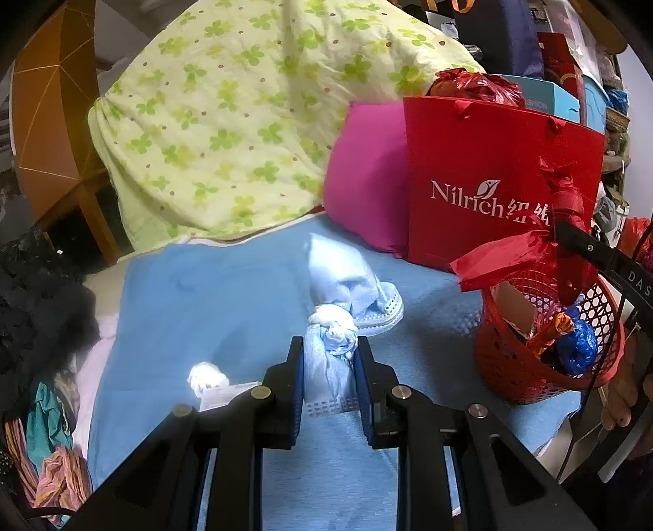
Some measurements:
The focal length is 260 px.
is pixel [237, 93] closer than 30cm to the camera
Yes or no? No.
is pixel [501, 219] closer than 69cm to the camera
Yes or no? Yes.
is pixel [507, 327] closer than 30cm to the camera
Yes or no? Yes.
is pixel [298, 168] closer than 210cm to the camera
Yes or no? Yes.
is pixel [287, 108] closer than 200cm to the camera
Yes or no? Yes.
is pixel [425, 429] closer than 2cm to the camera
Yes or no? No.
